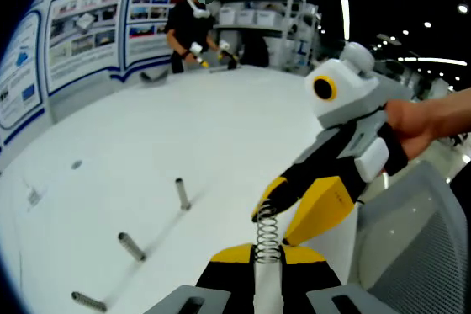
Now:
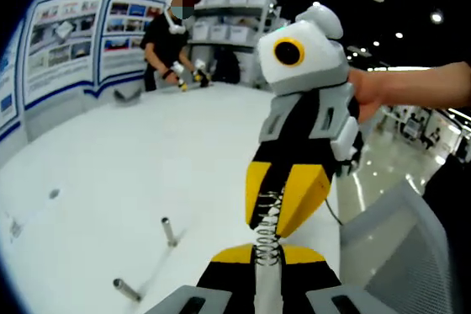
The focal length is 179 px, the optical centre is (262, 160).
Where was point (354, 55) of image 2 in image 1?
[384, 43]
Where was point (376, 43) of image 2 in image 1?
[405, 32]
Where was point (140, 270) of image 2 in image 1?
[150, 233]
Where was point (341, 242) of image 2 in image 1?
[358, 223]
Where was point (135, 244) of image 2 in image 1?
[149, 208]
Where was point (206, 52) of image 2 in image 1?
[234, 36]
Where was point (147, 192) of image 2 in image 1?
[167, 161]
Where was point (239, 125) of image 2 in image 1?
[265, 104]
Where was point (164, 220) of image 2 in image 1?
[178, 180]
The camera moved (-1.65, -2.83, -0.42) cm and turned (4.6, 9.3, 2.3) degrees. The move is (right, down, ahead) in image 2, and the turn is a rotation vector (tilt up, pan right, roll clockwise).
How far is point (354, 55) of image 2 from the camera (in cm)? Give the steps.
In image 1: (384, 43)
Lens distortion: too large to triangulate
Estimated depth ≈ 476.2 cm
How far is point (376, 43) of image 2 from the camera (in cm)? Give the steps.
In image 1: (405, 32)
Lens distortion: too large to triangulate
Estimated depth ≈ 379.9 cm
